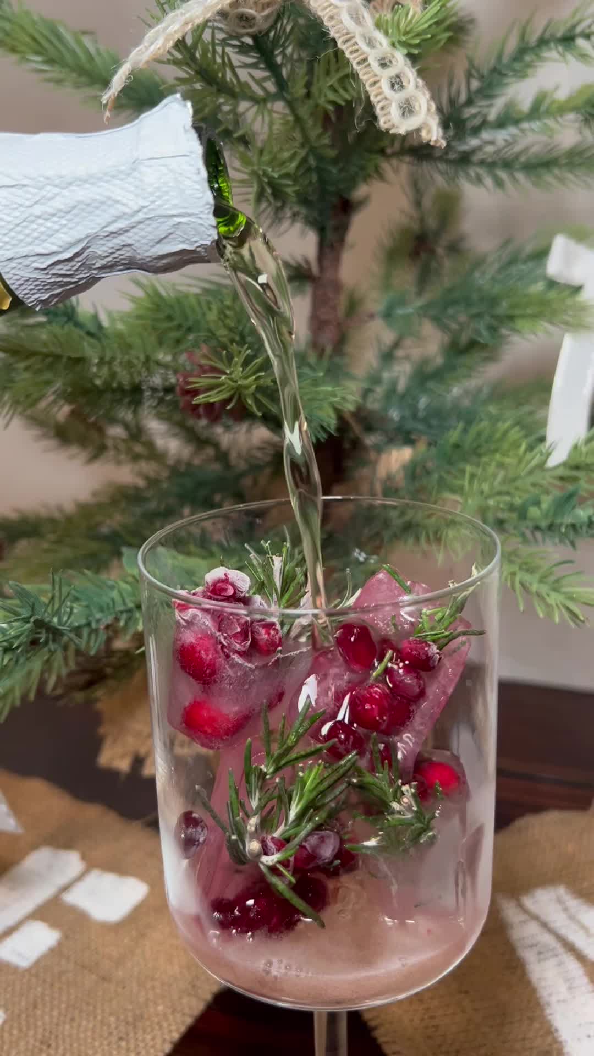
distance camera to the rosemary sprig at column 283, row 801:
26.4cm
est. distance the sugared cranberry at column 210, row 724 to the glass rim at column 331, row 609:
4.4cm
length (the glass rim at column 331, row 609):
8.2cm
